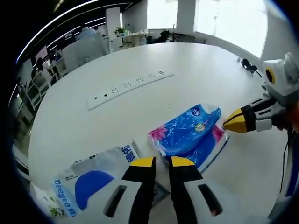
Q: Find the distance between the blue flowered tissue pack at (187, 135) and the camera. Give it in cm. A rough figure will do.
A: 16 centimeters
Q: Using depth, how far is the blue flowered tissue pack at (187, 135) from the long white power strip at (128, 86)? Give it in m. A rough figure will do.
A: 0.21 meters
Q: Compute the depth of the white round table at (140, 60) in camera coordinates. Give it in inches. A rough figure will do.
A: 16 inches
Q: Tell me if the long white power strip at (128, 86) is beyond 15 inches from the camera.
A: Nope
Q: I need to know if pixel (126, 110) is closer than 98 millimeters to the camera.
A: Nope
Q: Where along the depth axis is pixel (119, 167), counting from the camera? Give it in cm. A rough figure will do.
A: 13 centimeters
